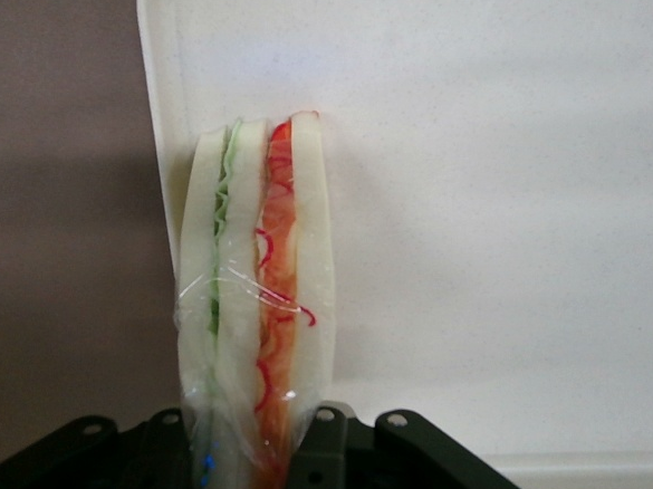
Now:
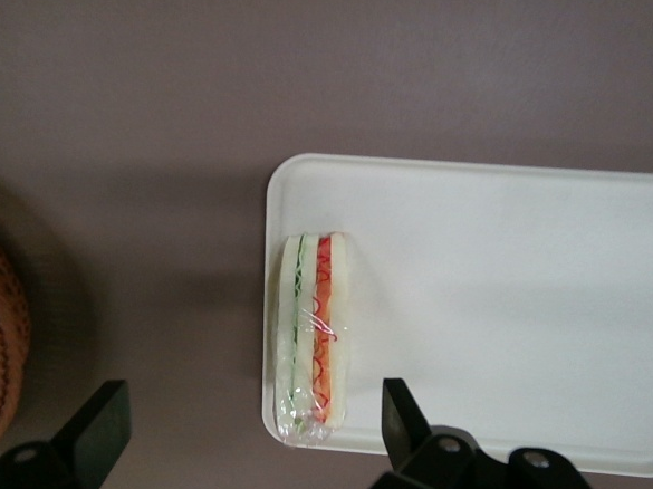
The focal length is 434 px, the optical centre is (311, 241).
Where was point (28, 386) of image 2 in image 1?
out of view
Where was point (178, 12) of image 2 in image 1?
out of view
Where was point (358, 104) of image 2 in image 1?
out of view
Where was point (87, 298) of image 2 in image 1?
out of view
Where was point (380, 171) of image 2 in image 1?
out of view
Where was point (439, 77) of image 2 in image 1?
out of view
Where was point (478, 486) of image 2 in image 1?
on the gripper
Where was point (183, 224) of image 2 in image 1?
out of view
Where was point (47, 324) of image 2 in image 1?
out of view
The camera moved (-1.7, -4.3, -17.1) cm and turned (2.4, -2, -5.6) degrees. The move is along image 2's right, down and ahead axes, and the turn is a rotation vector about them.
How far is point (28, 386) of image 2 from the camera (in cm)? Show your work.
Match in image 1: out of view, so can't triangulate
Depth by eye ≈ 41.3 cm
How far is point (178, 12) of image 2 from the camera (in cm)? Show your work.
Match in image 1: out of view, so can't triangulate
Depth by eye ≈ 31.6 cm
